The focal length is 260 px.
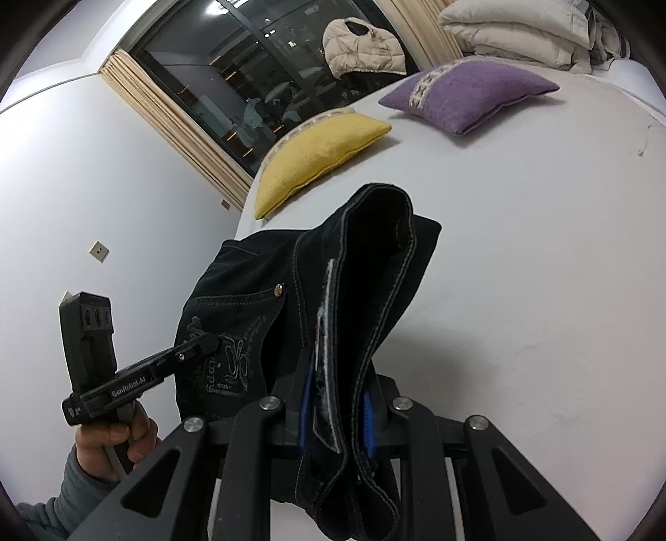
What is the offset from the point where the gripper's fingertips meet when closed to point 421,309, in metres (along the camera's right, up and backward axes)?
(0.106, 0.013, -0.168)

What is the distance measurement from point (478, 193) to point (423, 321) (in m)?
0.231

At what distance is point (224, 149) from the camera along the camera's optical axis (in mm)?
1829

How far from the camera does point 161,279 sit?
1.150 meters

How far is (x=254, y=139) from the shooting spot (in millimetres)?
2684

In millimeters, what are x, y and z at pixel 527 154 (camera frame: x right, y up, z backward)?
(350, 244, -312)

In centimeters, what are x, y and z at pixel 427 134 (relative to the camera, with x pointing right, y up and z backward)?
(22.9, 37.8, -51.0)

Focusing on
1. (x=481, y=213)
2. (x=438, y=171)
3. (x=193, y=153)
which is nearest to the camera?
(x=481, y=213)

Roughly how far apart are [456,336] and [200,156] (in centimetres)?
223.6

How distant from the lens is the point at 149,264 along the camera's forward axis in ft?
3.631

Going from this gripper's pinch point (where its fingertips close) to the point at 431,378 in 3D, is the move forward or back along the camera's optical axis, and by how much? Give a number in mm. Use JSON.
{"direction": "forward", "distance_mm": 114}

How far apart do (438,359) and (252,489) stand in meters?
0.245

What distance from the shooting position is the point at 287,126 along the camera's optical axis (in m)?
2.687

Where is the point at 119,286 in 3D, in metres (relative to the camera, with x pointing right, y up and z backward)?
(-0.995, 0.018, -0.891)

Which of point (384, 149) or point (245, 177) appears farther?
point (245, 177)

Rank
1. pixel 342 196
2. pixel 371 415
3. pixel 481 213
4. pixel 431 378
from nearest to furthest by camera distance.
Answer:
pixel 371 415 < pixel 431 378 < pixel 481 213 < pixel 342 196

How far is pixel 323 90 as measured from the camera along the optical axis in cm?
169.5

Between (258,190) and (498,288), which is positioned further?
(258,190)

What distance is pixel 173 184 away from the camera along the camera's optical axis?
1.463 meters

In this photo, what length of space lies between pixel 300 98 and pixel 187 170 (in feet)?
5.500

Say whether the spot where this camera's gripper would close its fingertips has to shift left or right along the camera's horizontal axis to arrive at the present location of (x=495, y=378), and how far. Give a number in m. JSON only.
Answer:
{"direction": "right", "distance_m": 0.157}

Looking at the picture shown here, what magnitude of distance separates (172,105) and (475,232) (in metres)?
2.288

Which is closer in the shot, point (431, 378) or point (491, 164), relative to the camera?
point (431, 378)

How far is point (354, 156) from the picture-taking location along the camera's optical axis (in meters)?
0.633

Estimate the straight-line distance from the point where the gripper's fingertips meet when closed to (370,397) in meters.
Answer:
0.044

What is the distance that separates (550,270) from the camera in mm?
217

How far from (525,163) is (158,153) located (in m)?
2.121
